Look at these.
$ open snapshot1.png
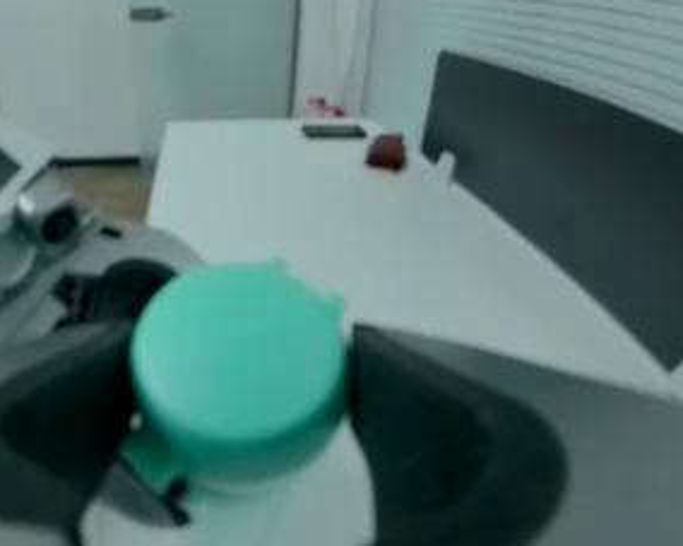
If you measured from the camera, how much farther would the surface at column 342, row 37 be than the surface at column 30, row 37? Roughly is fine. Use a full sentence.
Relative to the surface at column 30, row 37, the surface at column 342, row 37 is further back by 32 in.

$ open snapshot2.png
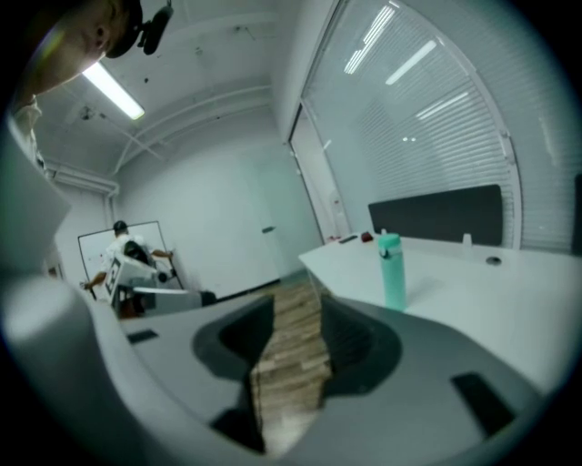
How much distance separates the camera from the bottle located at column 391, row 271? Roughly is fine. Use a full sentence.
The bottle located at column 391, row 271 lies at roughly 12 in from the camera.

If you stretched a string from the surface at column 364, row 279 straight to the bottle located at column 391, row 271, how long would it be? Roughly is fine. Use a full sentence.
The straight-line distance between the surface at column 364, row 279 and the bottle located at column 391, row 271 is 11 in.

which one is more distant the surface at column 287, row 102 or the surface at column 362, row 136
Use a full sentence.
Of the surface at column 287, row 102 and the surface at column 362, row 136, the more distant from the viewpoint is the surface at column 287, row 102.

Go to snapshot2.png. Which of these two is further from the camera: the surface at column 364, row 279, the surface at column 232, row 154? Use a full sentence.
From the camera's viewpoint, the farther of the surface at column 364, row 279 and the surface at column 232, row 154 is the surface at column 232, row 154.

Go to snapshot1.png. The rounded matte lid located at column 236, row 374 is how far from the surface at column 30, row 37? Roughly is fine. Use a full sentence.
The 3D distance between the surface at column 30, row 37 and the rounded matte lid located at column 236, row 374 comes to 100 in.

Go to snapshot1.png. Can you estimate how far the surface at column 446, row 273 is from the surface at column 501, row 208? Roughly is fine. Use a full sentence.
In the real scene, the surface at column 501, row 208 and the surface at column 446, row 273 are separated by 8 in, point to point.

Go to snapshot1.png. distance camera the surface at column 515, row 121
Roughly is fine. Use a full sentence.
The distance from the camera to the surface at column 515, row 121 is 23 in.

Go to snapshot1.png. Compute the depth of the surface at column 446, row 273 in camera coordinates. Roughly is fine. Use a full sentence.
The depth of the surface at column 446, row 273 is 21 in.

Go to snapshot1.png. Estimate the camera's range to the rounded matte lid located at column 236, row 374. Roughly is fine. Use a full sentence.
The camera is separated from the rounded matte lid located at column 236, row 374 by 3 in.

